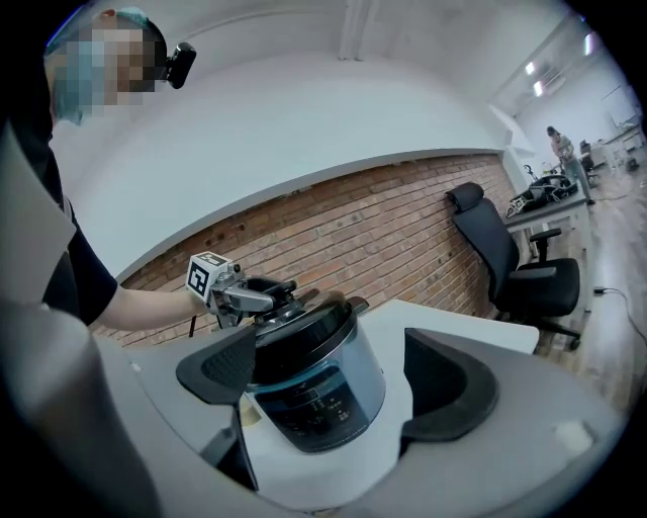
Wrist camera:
Give me the direct distance from pixel (225, 287) to pixel (392, 232). (in cm) Leave out the unit.
77.0
Give me the depth of pixel (242, 141). (in cm) Leave out the unit.
59.1
Camera-to-pixel (463, 272) range? (in cm) Leave out the unit.
79.3
